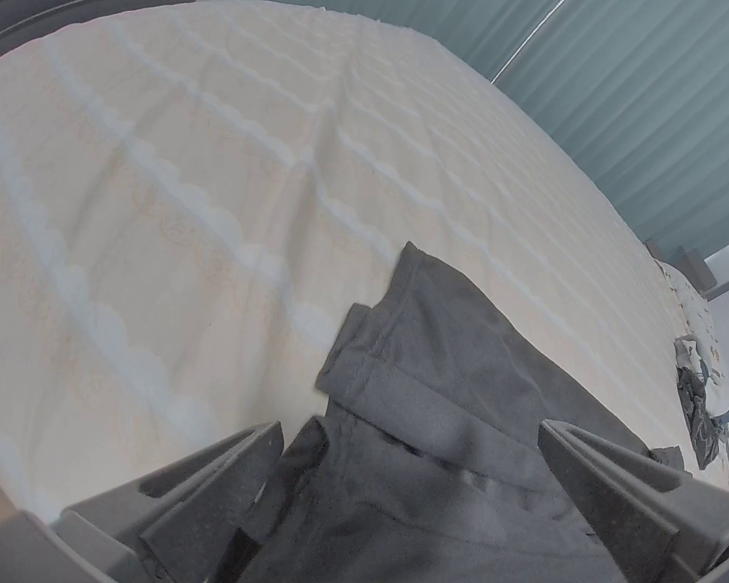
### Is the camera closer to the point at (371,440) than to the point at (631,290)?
yes

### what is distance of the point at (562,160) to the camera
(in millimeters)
approx. 741 millimetres

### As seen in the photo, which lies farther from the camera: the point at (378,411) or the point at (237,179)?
the point at (237,179)

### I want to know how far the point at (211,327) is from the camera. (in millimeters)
approx. 117 millimetres

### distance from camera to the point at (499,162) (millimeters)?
approx. 380 millimetres

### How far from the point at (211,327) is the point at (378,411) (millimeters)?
approx. 83 millimetres

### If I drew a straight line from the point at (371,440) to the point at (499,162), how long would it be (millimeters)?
approx. 430 millimetres

